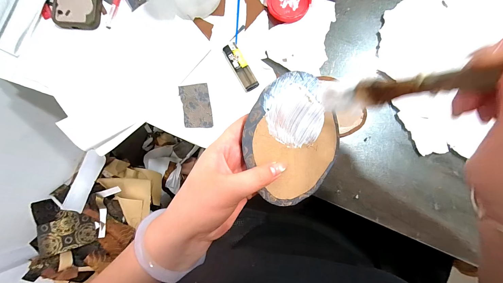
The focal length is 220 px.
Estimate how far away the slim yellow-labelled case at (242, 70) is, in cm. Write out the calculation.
Edges: (226, 44), (253, 89)
True size: about 8.3 cm
Size in pixels = sqrt((253 - 226)^2 + (89 - 44)^2) = 52 px
Distance from the camera = focal length * true size / size in pixels = 220 * 8.3 / 52 = 35.1 cm
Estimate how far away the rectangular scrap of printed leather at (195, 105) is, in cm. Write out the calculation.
Edges: (192, 84), (199, 127)
True size: about 7.1 cm
Size in pixels = sqrt((199 - 192)^2 + (127 - 84)^2) = 44 px
Distance from the camera = focal length * true size / size in pixels = 220 * 7.1 / 44 = 35.5 cm
